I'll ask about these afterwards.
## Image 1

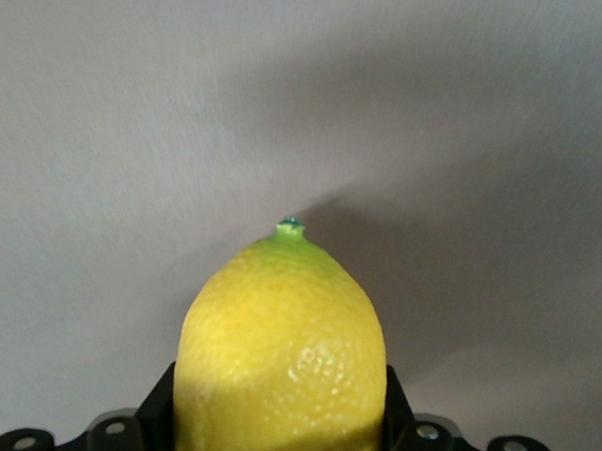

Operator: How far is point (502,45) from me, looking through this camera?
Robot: About 156 millimetres
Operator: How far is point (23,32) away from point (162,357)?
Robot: About 137 millimetres
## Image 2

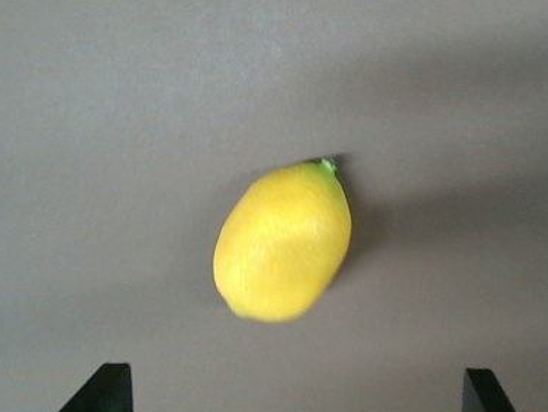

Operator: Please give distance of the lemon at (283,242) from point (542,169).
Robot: About 150 millimetres
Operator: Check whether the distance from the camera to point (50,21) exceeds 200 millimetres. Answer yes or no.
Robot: Yes
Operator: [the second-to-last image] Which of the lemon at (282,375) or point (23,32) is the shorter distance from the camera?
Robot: The lemon at (282,375)
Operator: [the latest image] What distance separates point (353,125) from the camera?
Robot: About 309 millimetres
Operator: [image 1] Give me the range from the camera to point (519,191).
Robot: About 166 millimetres
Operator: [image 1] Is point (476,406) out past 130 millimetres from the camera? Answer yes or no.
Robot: Yes
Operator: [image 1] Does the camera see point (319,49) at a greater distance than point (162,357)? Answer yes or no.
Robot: No
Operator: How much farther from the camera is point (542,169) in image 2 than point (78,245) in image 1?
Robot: 109 millimetres
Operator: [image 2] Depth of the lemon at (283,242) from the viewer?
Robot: About 274 millimetres
